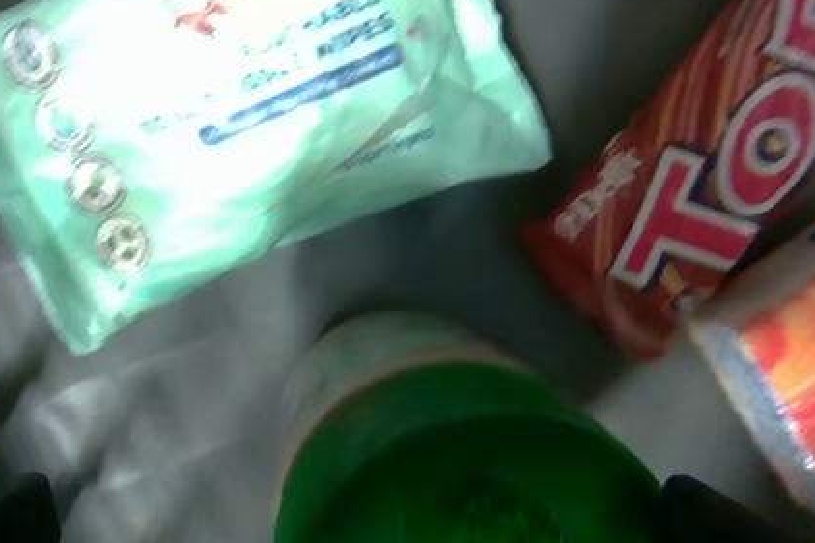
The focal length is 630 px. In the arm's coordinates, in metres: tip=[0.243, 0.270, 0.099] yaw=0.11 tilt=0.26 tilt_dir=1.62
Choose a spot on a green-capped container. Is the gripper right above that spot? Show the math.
Green-capped container: pixel (470, 509)
Where the gripper would land: (342, 510)
Offset right in the image ≈ 0.017 m
Offset up in the image ≈ 0.006 m
Image right, in the arm's axes = (cos(yaw), sin(yaw)) = (cos(0.11), sin(0.11)) = (0.994, 0.110)
Image up, in the arm's axes = (-sin(yaw), cos(yaw)) = (-0.110, 0.994)
Move = offset right × image right + offset up × image up = 0.017 × (0.994, 0.110) + 0.006 × (-0.110, 0.994) = (0.016, 0.008) m
Target = tip + move = (0.243, 0.270) + (0.016, 0.008) = (0.259, 0.278) m
Distance to move = √(0.016² + 0.008²) = 0.018 m
Lined up (within 0.02 m)? 0.018 < 0.02, so yes
